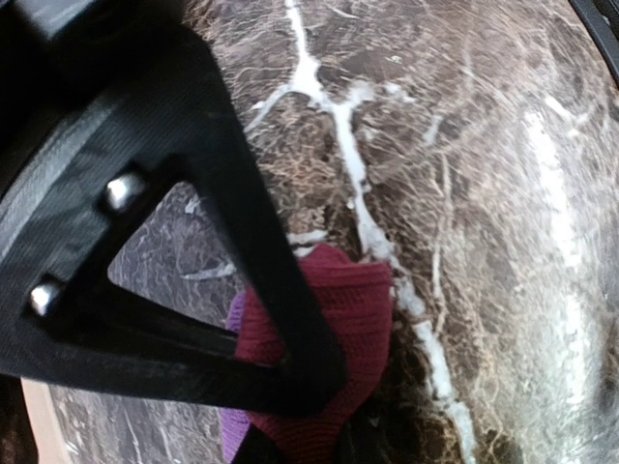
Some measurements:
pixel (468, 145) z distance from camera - 3.6 in
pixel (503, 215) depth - 3.3 in
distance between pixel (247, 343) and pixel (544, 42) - 5.2 in
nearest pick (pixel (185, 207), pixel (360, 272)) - pixel (360, 272)
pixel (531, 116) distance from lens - 3.2 in
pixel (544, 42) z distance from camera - 3.1 in
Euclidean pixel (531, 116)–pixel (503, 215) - 1.3 in
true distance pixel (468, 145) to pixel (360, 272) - 2.1 in
